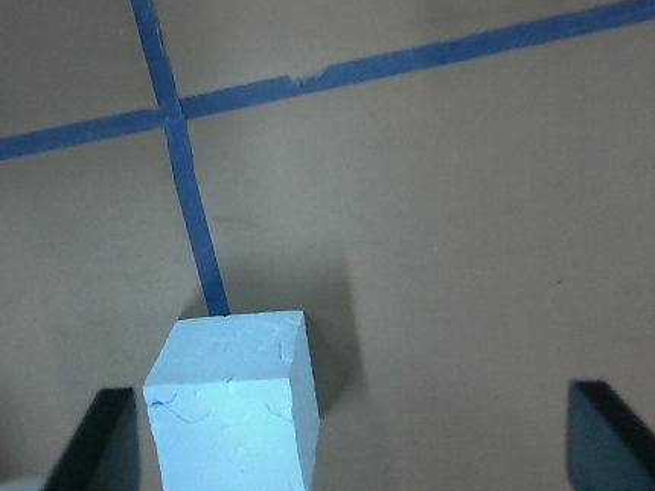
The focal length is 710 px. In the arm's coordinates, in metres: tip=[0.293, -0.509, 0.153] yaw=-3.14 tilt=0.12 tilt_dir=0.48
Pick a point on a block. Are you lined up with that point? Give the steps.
Block: pixel (229, 392)
Where the gripper would land: (360, 218)
Gap right in the image ≈ -0.049 m
Gap up in the image ≈ -0.053 m
Image right, in the arm's axes = (cos(yaw), sin(yaw)) = (cos(-3.14), sin(-3.14)) = (-1.000, -0.002)
Image up, in the arm's axes = (-sin(yaw), cos(yaw)) = (0.002, -1.000)
Move = gap right × image right + gap up × image up = -0.049 × (-1.000, -0.002) + (-0.053) × (0.002, -1.000) = (0.049, 0.053) m
Target = tip + move = (0.293, -0.509) + (0.049, 0.053) = (0.342, -0.456) m
Length of the move = √(0.049² + 0.053²) = 0.072 m
Lined up (within 0.02 m)? 0.072 ≥ 0.02, so no
